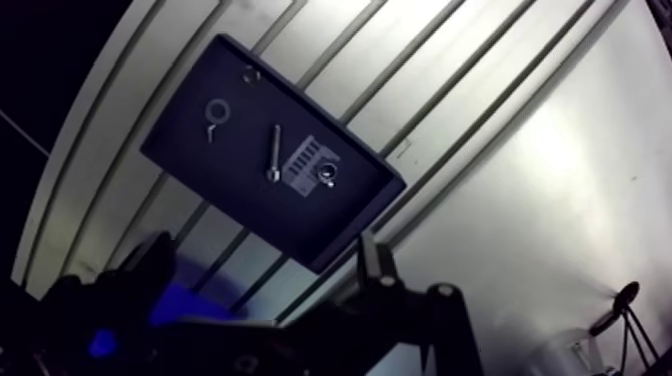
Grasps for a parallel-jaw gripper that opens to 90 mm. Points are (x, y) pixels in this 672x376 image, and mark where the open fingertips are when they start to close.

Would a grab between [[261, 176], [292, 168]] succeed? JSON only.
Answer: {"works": true}

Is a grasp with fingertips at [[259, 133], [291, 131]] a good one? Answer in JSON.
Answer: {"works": true}

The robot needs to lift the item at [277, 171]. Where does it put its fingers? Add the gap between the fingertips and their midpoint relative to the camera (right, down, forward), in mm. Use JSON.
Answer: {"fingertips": [[255, 158], [295, 159]], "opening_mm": 37, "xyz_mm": [-51, -35, 343]}

